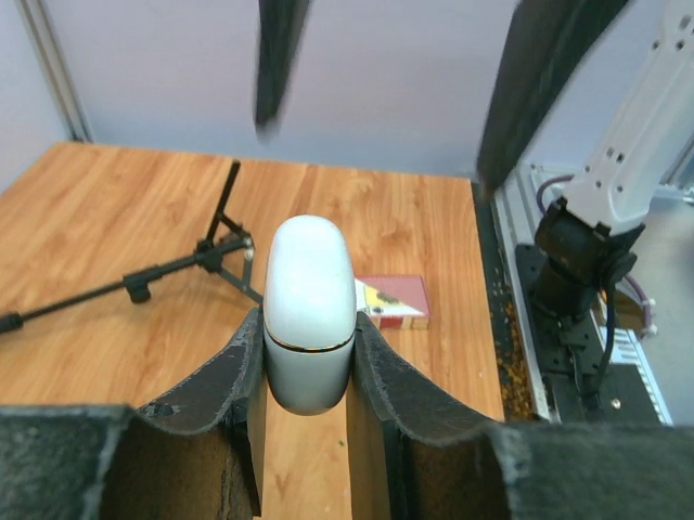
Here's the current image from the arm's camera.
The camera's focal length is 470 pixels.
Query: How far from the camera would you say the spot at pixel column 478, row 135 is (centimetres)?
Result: 77.3
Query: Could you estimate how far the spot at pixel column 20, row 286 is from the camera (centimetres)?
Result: 54.4
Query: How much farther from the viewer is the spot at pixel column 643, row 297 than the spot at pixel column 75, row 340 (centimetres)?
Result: 8.5
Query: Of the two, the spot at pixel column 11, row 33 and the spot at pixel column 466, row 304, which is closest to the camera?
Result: spot at pixel column 466, row 304
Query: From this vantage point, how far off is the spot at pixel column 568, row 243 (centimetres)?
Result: 48.2
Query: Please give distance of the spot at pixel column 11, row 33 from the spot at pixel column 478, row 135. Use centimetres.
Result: 73.1
